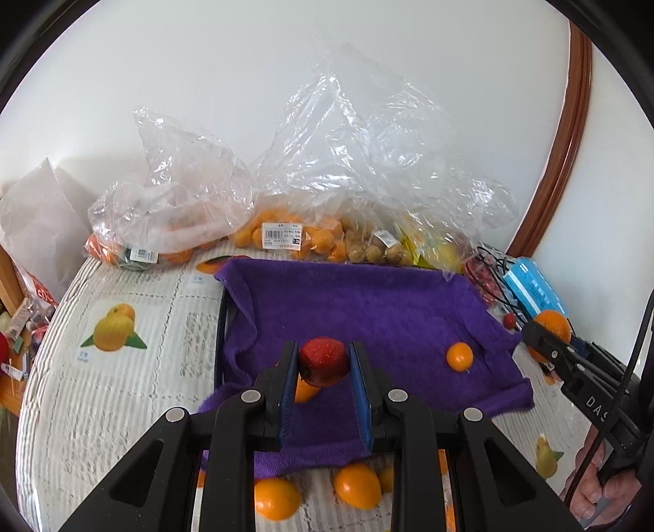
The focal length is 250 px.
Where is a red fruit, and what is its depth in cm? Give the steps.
Position in the image: (323, 361)
Edges: (323, 336), (325, 387)
Apparent size = √((325 − 323)² + (387 − 336)²) = 51 px
Real size ≈ 2.4 cm
Distance from the camera = focal length × real size / apparent size = 250 × 2.4 / 51 = 11.8 cm
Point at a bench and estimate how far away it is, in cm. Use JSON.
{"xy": [122, 368], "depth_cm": 17.3}
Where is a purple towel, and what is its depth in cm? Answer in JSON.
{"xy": [368, 298], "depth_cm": 31.7}
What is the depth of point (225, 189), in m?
0.21
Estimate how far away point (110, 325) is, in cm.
20.0
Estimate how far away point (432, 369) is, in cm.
25.1
